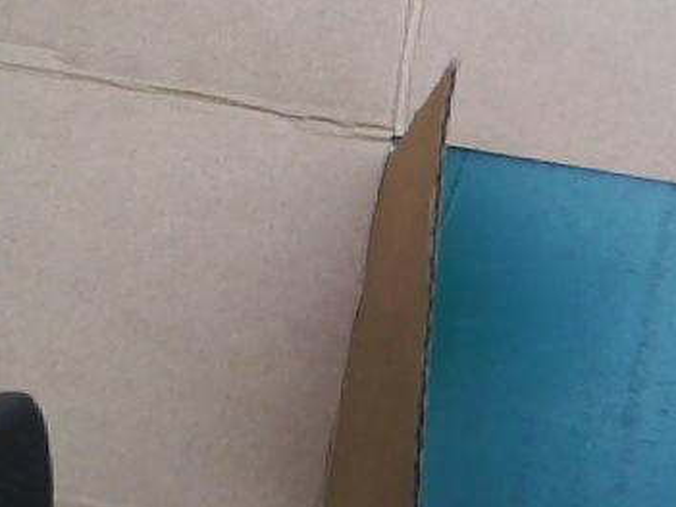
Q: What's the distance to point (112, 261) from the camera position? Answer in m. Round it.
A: 0.25 meters.
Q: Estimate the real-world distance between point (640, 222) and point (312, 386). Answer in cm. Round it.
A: I get 9 centimeters.
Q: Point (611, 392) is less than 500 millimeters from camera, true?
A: yes
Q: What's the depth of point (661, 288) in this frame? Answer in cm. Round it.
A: Point (661, 288) sits about 24 centimeters away.
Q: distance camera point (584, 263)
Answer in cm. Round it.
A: Somewhere near 24 centimeters.
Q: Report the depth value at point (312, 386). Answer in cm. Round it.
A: Maybe 25 centimeters.
